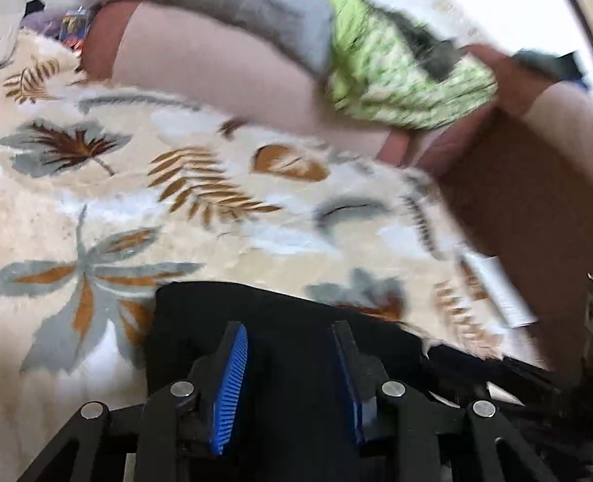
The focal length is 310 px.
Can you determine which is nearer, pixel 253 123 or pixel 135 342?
pixel 135 342

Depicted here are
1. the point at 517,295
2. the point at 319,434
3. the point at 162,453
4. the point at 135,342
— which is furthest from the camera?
the point at 517,295

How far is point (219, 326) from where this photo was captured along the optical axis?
160 mm

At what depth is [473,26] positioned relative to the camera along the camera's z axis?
0.751 metres

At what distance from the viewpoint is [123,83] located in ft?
1.508

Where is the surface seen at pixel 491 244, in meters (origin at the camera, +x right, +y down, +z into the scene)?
(0.475, 0.005, 0.642)

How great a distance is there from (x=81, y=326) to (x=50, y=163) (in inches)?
6.97

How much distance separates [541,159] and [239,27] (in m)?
0.736

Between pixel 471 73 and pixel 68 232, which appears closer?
pixel 68 232

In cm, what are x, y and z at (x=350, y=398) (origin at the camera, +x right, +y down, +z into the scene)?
(1.5, 4.3, 7.6)

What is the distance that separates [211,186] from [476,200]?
686 mm

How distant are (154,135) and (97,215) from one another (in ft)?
0.573

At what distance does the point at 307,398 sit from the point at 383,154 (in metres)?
0.674

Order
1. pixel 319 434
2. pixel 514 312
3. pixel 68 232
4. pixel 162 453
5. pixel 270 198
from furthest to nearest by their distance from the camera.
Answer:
pixel 514 312
pixel 270 198
pixel 68 232
pixel 319 434
pixel 162 453

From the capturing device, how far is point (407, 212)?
0.549 meters

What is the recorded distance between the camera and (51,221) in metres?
0.185

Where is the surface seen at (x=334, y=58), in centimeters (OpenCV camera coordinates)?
(7.7, -36.2, 53.4)

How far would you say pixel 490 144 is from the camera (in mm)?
701

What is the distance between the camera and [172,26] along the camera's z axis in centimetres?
44.2

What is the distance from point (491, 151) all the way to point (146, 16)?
876mm

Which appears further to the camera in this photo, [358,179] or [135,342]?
[358,179]

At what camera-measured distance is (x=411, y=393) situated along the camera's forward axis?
0.073m

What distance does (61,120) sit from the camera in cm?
26.7
